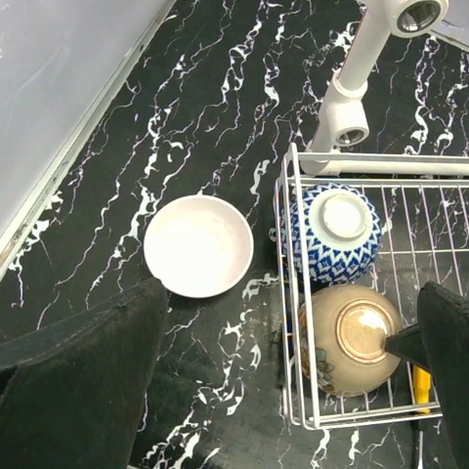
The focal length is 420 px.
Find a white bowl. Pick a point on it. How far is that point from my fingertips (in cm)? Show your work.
Where the fingertips would meet: pixel (290, 289), depth ≈ 14.9 cm
White bowl: pixel (197, 244), depth ≈ 47.6 cm
Forward = object depth − fingertip depth = 47.6 − 14.9 = 32.7 cm
Right of the fingertips ≈ -10.9 cm
Down from the fingertips ≈ -1.1 cm
Total distance = √(forward² + right² + down²) = √(32.7² + (-10.9)² + (-1.1)²) = 34.5 cm
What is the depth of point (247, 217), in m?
0.51
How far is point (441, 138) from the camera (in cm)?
61.5
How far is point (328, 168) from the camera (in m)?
0.53
